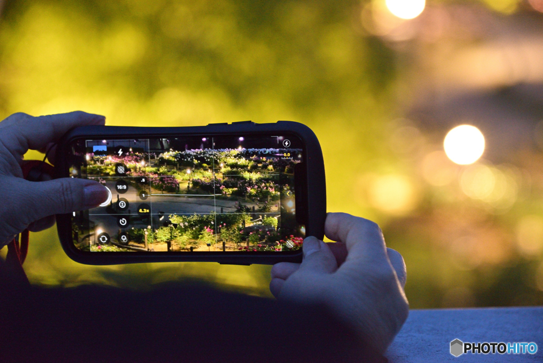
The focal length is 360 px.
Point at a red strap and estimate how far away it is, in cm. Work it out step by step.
Pixel: (23, 243)
Opposite edges: (14, 276), (37, 160)
Apparent size = √((37 − 14)² + (276 − 160)²) = 118 px
Real size ≈ 7.0 cm
Depth = focal length × real size ÷ apparent size = 360 × 7.0 ÷ 118 = 21.4 cm
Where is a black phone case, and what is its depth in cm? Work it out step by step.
Pixel: (233, 258)
Opposite edges: (57, 217), (324, 184)
Apparent size = √((324 − 57)² + (217 − 184)²) = 269 px
Real size ≈ 15.9 cm
Depth = focal length × real size ÷ apparent size = 360 × 15.9 ÷ 269 = 21.3 cm
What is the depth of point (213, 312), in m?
0.138
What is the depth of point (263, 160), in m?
0.213
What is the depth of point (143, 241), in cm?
22.1
